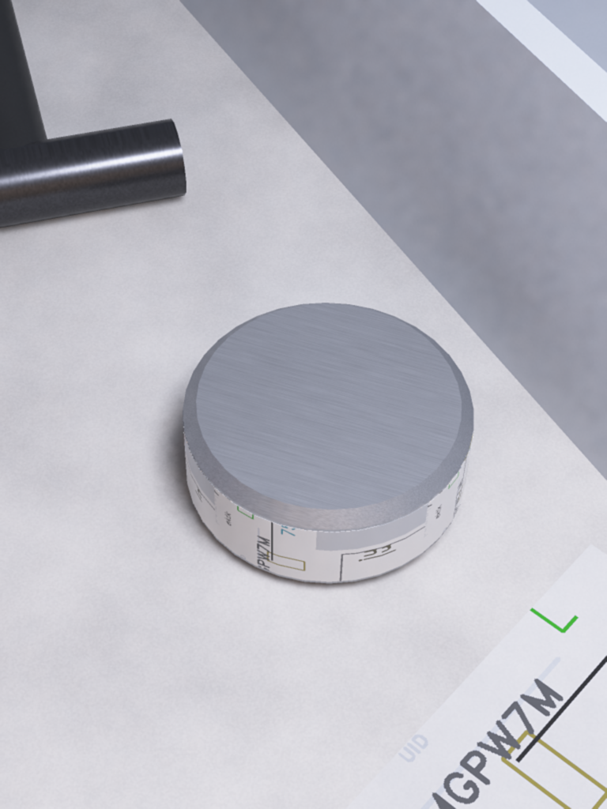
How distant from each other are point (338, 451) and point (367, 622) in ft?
0.165

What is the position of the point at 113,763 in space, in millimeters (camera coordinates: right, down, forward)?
(-51, 96, 434)

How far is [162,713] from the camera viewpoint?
0.444 meters

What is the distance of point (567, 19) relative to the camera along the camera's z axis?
0.635m

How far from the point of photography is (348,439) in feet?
1.512

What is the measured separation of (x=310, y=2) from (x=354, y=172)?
0.198ft

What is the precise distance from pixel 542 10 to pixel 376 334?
21.5 centimetres

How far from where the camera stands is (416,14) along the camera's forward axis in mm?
483

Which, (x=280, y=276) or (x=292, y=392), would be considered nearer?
(x=292, y=392)

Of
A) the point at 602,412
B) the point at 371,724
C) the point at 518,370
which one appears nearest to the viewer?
the point at 371,724

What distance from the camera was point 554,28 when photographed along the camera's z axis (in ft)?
1.457

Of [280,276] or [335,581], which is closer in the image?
[335,581]

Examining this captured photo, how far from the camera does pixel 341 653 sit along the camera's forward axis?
1.499 feet

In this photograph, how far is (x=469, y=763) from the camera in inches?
17.16

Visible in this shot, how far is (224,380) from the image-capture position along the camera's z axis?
18.65 inches

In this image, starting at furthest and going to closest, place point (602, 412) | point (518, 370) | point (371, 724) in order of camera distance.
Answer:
point (518, 370), point (602, 412), point (371, 724)

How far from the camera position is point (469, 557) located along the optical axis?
18.82 inches

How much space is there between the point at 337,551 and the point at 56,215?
174mm

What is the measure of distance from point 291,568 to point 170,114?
211mm

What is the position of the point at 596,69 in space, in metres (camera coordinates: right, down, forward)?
(0.078, -0.090, 0.434)

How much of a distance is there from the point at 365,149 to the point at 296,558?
161 mm

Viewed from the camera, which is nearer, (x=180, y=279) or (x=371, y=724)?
(x=371, y=724)

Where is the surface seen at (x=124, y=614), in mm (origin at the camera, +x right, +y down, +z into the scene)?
(-51, 60, 464)
